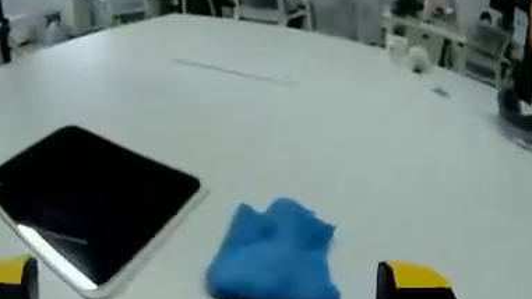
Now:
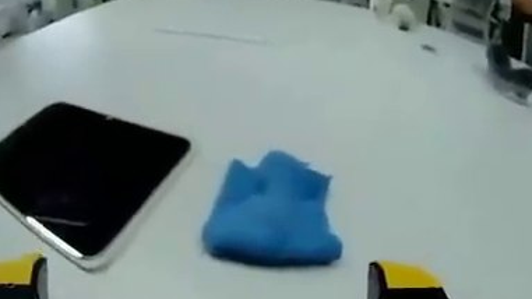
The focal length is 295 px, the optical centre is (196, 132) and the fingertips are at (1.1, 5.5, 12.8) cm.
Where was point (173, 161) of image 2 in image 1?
[182, 200]
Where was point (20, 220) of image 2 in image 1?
[25, 240]
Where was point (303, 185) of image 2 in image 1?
[308, 233]
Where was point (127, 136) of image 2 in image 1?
[138, 169]
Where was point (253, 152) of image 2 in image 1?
[261, 198]
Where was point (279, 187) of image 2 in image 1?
[284, 235]
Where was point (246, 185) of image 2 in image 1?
[252, 230]
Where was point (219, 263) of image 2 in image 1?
out of view
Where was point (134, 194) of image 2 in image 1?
[142, 229]
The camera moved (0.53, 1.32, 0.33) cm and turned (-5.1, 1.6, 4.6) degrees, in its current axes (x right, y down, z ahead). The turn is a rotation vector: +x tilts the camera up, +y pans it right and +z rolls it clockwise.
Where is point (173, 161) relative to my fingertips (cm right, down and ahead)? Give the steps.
Match in image 1: (182, 200)
Lens distortion: too large to triangulate
Depth by eye ≈ 27.2 cm
Right of the camera = (x - centre x) × depth / focal length = (173 - 196) × 27.2 / 295 = -2.1 cm
Down from the camera = (y - centre y) × depth / focal length = (161 - 132) × 27.2 / 295 = 2.7 cm
From the fingertips = (right, down, depth) - fingertips = (-2.1, 2.7, 27.2) - (1.1, 5.5, 12.8) = (-3.2, -2.8, 14.4) cm
Would the fingertips close on that exact spot? no
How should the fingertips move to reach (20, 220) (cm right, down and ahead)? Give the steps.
Match in image 1: (25, 240)
Lens distortion: too large to triangulate
Depth by eye ≈ 22.1 cm
Right of the camera ≈ -15.8 cm
Down from the camera ≈ 7.8 cm
From the fingertips = (right, down, depth) - fingertips = (-15.8, 7.8, 22.1) - (1.1, 5.5, 12.8) = (-16.9, 2.3, 9.3) cm
Would the fingertips close on that exact spot? no
